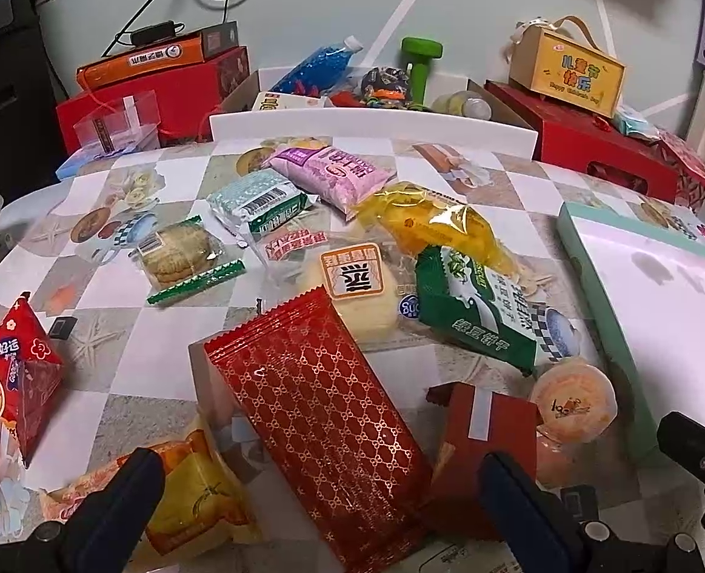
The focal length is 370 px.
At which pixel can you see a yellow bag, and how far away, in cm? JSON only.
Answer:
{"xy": [437, 226], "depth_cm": 23.3}

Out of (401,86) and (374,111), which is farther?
(401,86)

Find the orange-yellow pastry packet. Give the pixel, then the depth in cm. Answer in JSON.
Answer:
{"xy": [194, 498], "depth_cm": 11.2}

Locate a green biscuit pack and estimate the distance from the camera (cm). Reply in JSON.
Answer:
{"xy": [479, 310], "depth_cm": 17.8}

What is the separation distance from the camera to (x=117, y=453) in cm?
14.8

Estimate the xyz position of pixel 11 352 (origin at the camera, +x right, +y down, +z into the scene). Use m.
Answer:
(-0.188, 0.027, 0.140)

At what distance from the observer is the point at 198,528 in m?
0.107

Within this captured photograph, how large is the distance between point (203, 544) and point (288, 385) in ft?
0.244

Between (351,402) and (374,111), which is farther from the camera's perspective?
(374,111)

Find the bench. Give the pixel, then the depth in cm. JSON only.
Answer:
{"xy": [109, 303], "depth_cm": 22.1}

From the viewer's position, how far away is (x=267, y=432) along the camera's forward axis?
0.137 metres

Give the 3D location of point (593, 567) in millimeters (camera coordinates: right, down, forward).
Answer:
(50, 51, 46)

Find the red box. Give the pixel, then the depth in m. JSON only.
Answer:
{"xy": [485, 437], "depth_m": 0.134}

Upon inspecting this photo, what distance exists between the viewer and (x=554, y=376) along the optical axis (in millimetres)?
160

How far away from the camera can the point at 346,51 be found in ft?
1.798

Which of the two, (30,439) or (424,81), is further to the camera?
(424,81)

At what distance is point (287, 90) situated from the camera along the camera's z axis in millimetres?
577

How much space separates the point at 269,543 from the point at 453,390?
0.349 feet

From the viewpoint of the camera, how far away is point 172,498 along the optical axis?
110mm

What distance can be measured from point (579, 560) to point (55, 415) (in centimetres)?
24.7

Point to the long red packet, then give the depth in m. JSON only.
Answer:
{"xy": [316, 414], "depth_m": 0.143}

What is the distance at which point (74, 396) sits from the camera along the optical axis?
6.62 inches

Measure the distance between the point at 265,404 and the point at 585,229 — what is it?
324 mm
